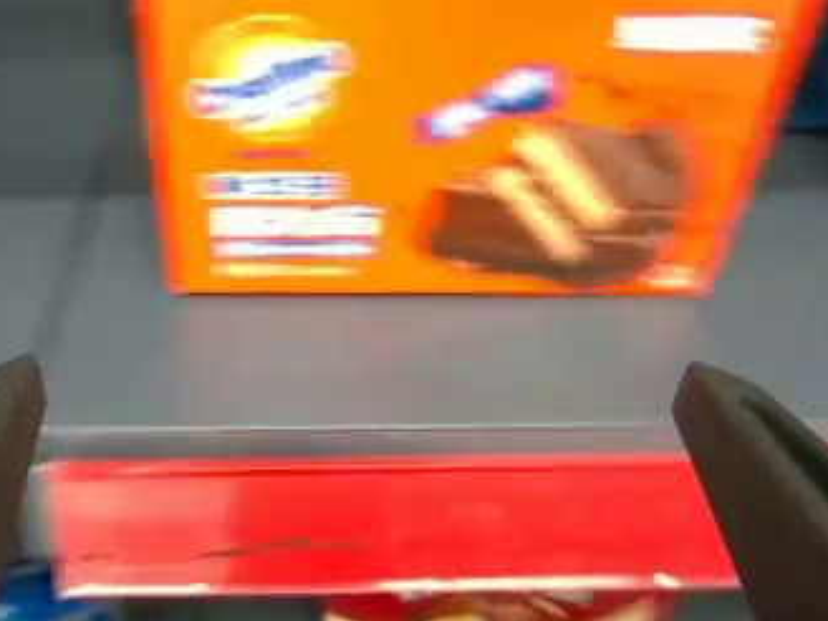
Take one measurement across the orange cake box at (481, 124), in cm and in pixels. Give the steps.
Physical size ~ 18.0 cm
Endpoints: (150, 124), (776, 124)
Size in pixels = 776 - 150 = 626 px
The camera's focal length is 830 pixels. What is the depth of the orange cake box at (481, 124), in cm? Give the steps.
Distance = focal length * physical size / size in pixels = 830 * 18.0 / 626 = 23.9 cm
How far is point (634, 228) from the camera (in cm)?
25.7
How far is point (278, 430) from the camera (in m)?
0.229
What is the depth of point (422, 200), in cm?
25.1
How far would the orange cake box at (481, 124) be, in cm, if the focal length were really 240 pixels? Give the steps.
Distance = focal length * physical size / size in pixels = 240 * 18.0 / 626 = 6.9 cm
